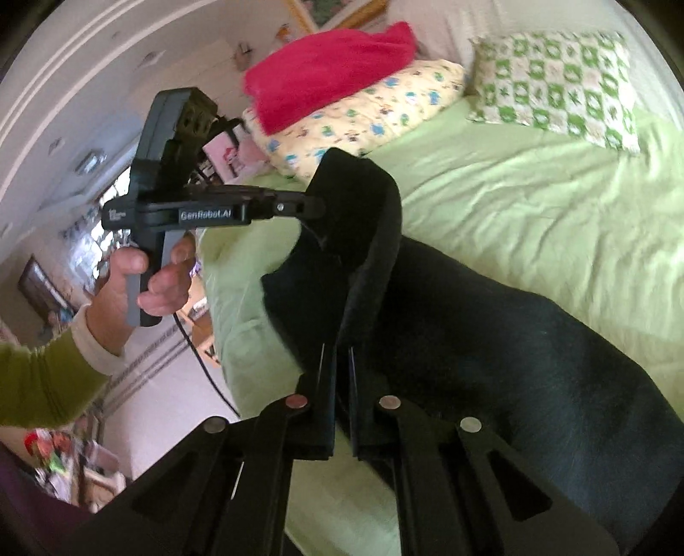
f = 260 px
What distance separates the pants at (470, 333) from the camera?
around 13.8 cm
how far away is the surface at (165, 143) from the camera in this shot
around 12.7 cm
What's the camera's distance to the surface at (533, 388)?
around 10.4 cm
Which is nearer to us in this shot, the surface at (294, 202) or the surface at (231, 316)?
the surface at (294, 202)
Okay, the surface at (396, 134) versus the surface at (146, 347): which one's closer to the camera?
the surface at (396, 134)
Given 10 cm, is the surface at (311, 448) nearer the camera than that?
yes
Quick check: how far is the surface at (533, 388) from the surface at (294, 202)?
around 20.0 cm
